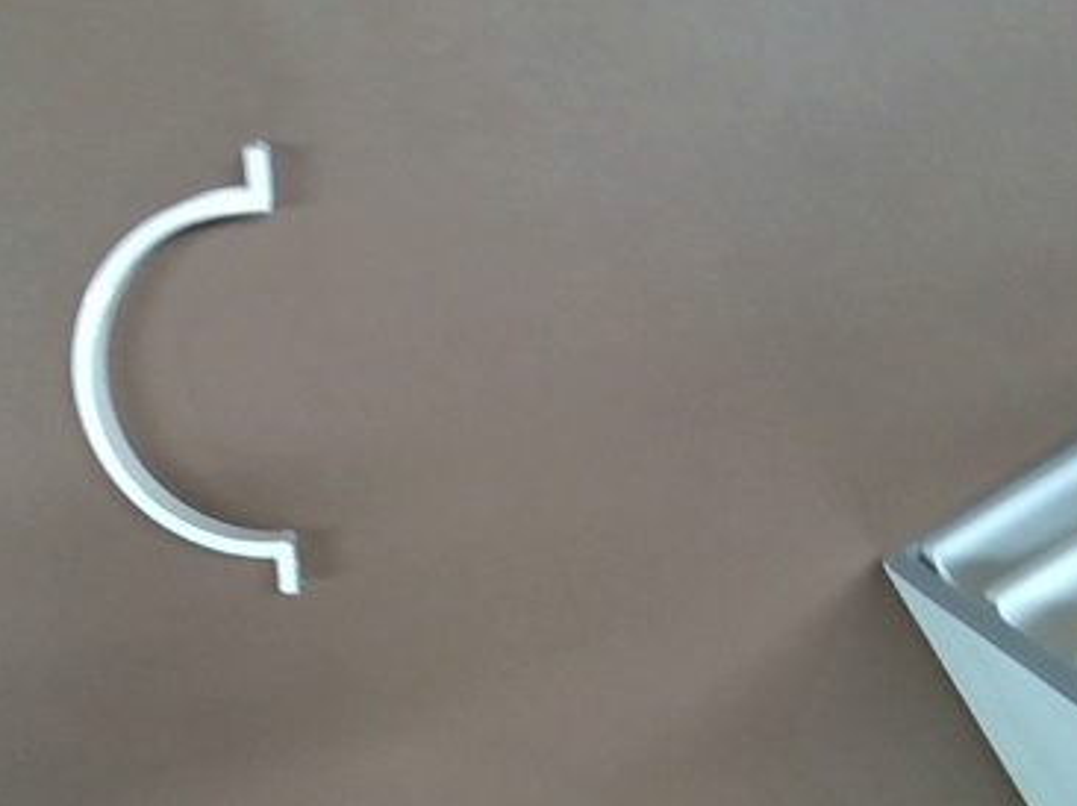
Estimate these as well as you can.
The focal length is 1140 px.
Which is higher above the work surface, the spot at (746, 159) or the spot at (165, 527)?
The spot at (165, 527) is higher.

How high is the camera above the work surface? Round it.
It's 0.53 m up.

